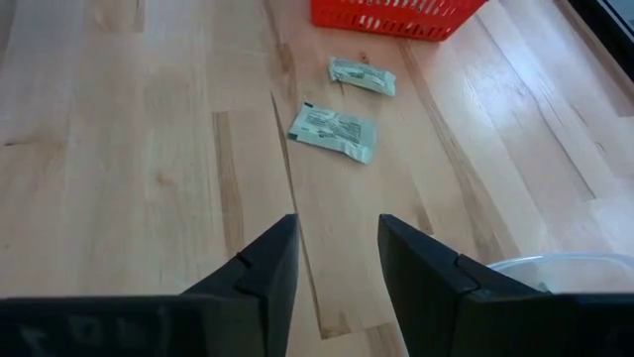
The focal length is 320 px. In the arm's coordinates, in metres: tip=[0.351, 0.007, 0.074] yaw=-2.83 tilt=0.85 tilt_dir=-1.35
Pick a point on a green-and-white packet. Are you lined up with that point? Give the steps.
Green-and-white packet: pixel (333, 130)
Where the gripper would land if lowered straight down: (317, 279)
Gap right in the image ≈ 0.011 m
Gap up in the image ≈ 0.102 m
Image right, in the arm's axes = (cos(yaw), sin(yaw)) = (cos(-2.83), sin(-2.83)) = (-0.952, -0.307)
Image up, in the arm's axes = (-sin(yaw), cos(yaw)) = (0.307, -0.952)
Move = gap right × image right + gap up × image up = 0.011 × (-0.952, -0.307) + 0.102 × (0.307, -0.952) = (0.021, -0.100) m
Goal = tip + move = (0.351, 0.007) + (0.021, -0.100) = (0.372, -0.093) m
Distance to move = √(0.021² + (-0.100)²) = 0.102 m
Lined up (within 0.02 m)? 0.102 ≥ 0.02, so no
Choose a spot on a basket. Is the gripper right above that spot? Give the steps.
Basket: pixel (414, 19)
Where the gripper would land if lowered straight down: (317, 279)
Gap right in the image ≈ 0.079 m
Gap up in the image ≈ 0.206 m
Image right, in the arm's axes = (cos(yaw), sin(yaw)) = (cos(-2.83), sin(-2.83)) = (-0.952, -0.307)
Image up, in the arm's axes = (-sin(yaw), cos(yaw)) = (0.307, -0.952)
Move = gap right × image right + gap up × image up = 0.079 × (-0.952, -0.307) + 0.206 × (0.307, -0.952) = (-0.012, -0.220) m
Goal = tip + move = (0.351, 0.007) + (-0.012, -0.220) = (0.339, -0.213) m
Distance to move = √((-0.012)² + (-0.220)²) = 0.220 m
Lined up (within 0.02 m)? 0.220 ≥ 0.02, so no
